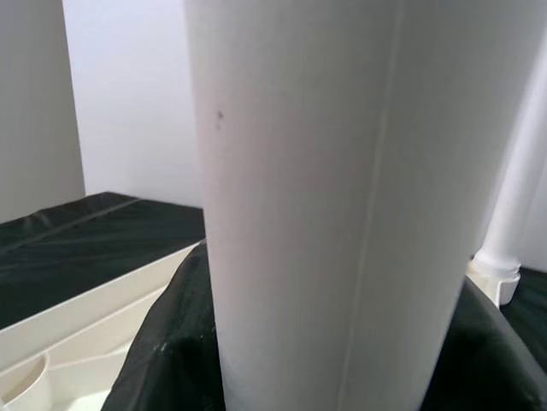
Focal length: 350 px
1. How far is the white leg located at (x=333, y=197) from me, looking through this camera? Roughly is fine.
5 centimetres
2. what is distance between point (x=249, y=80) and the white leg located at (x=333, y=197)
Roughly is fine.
2 centimetres
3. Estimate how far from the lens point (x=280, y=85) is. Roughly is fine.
4 centimetres
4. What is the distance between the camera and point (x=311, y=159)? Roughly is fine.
5 centimetres
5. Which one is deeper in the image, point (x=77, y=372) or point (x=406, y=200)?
Point (x=77, y=372)
